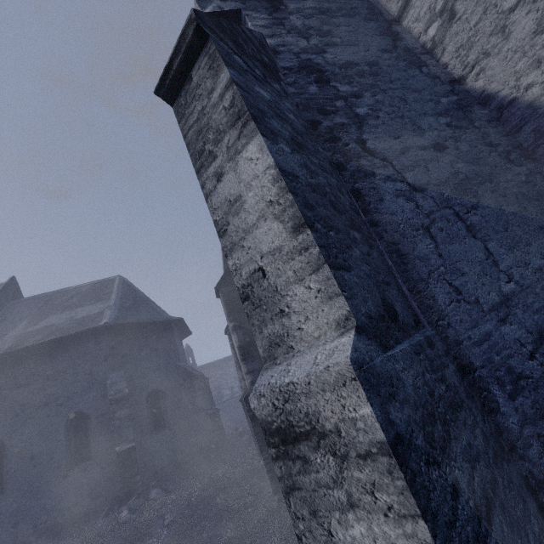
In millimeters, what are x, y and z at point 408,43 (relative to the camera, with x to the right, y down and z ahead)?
(1965, -3287, 3918)

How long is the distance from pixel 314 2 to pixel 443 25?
1891 mm

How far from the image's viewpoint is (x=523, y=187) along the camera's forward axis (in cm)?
284

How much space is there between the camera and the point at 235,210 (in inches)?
67.8

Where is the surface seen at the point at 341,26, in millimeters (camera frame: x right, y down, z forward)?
(989, -3502, 3885)

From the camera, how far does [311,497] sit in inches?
42.8

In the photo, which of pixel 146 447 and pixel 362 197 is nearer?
pixel 362 197

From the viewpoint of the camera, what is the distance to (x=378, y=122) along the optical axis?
9.91 feet

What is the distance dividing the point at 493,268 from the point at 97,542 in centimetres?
1119

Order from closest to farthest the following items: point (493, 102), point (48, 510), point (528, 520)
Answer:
1. point (528, 520)
2. point (493, 102)
3. point (48, 510)

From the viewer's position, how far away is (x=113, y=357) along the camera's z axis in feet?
40.1

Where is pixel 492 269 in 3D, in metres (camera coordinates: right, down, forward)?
(1.89, -0.02, 2.33)

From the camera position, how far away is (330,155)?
2.68 m

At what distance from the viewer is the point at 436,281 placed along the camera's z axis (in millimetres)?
2203

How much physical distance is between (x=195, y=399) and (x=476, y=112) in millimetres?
14246

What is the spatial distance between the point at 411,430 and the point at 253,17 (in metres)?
4.85

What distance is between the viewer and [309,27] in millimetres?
3744

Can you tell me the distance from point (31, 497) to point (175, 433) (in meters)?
5.05

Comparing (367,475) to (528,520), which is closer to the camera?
(367,475)

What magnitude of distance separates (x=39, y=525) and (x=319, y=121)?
595 inches

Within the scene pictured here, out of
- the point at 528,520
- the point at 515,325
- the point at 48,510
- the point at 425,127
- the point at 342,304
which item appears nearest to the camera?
the point at 342,304

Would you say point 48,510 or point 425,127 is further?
point 48,510

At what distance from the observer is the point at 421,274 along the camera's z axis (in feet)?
7.25
